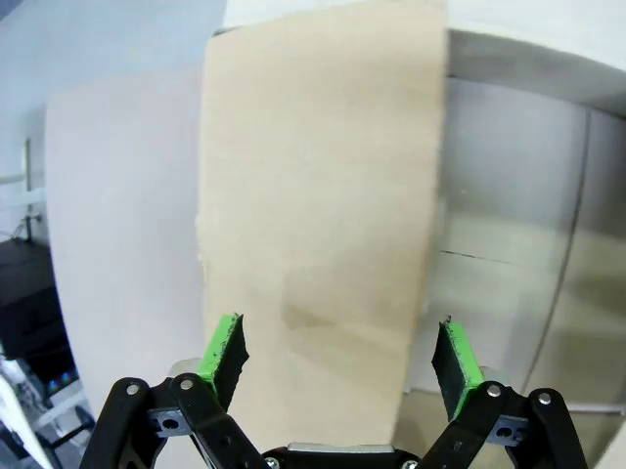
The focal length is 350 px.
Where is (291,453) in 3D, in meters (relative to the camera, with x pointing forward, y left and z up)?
(0.079, 0.007, -0.051)

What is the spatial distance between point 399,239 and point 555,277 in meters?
0.171

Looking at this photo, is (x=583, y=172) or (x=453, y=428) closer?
(x=453, y=428)

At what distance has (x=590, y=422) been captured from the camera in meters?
0.236

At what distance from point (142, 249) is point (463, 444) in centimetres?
33.6

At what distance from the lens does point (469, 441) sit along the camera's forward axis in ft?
0.246

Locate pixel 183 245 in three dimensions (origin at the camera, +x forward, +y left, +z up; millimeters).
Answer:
(309, 126, 6)

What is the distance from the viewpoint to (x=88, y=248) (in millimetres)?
353

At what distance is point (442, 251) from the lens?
0.814 ft

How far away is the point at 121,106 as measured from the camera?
0.953 ft

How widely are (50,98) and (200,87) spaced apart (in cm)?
24.7

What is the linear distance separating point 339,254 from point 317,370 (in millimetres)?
62

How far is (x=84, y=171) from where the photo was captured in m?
0.325

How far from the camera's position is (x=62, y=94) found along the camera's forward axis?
31.1cm

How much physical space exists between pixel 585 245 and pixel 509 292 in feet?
0.231

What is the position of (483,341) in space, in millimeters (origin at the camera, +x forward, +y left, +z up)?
(251, -129, -70)

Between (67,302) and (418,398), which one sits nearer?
(418,398)

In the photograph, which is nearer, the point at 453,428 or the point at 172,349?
the point at 453,428

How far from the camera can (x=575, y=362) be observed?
0.230 m

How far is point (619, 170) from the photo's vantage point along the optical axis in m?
0.185

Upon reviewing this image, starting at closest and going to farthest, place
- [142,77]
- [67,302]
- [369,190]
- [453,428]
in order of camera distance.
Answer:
[453,428], [369,190], [142,77], [67,302]

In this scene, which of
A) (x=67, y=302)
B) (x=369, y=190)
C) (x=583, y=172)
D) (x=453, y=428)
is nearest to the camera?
(x=453, y=428)

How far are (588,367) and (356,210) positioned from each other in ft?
0.844
